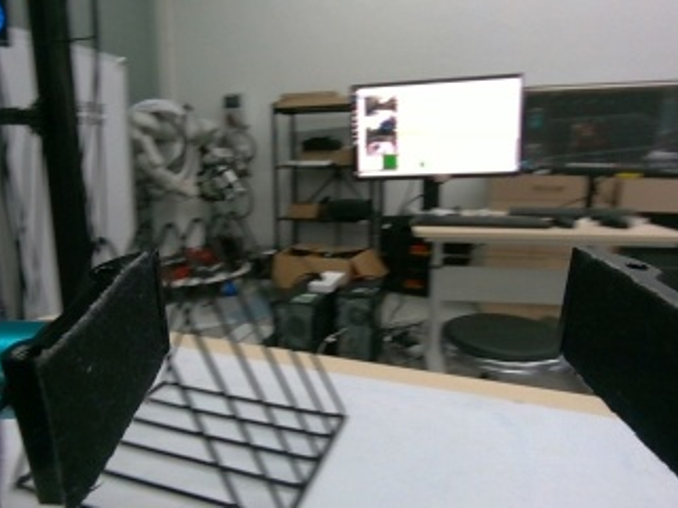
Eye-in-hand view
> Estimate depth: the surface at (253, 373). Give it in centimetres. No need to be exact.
It's about 48 centimetres away.
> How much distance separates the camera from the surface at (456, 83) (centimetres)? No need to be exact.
170 centimetres from the camera.
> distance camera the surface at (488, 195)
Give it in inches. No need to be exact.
The surface at (488, 195) sits about 100 inches away.
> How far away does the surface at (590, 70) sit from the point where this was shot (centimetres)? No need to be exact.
272 centimetres.
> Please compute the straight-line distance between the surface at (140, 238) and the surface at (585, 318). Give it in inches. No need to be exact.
Looks like 123 inches.
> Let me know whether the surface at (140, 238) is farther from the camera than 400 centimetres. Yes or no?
No.
